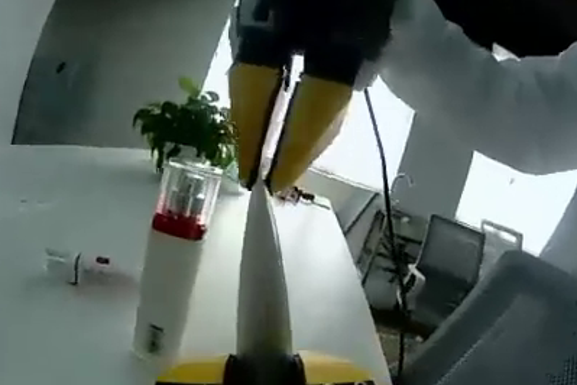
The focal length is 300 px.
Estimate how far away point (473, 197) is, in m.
2.190
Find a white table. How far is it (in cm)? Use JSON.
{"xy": [16, 301], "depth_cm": 20.5}
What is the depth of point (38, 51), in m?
2.565
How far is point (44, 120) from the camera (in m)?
2.669
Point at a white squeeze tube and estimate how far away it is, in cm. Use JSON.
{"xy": [263, 280], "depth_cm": 11.3}
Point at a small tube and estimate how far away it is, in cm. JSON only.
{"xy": [81, 261], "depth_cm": 27.7}
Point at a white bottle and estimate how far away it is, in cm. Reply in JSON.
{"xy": [167, 265], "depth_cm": 19.7}
